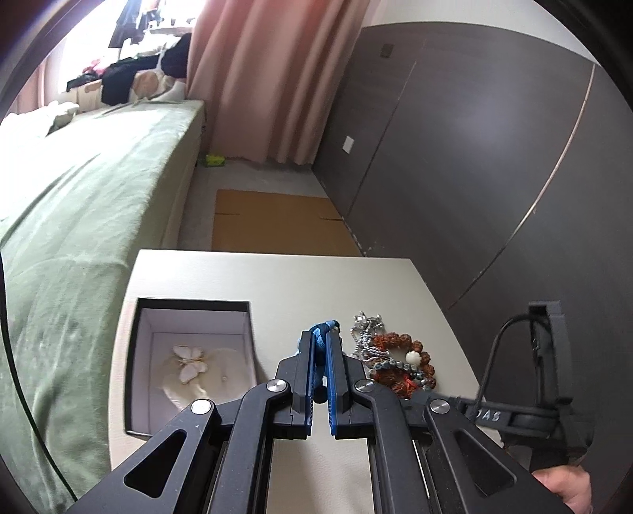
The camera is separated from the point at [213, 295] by 26 centimeters.
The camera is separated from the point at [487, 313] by 56 centimeters.
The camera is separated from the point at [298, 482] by 15 centimeters.
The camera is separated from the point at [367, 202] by 108 centimeters.
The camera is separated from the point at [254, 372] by 17 centimeters.
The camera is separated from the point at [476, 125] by 52 centimeters.
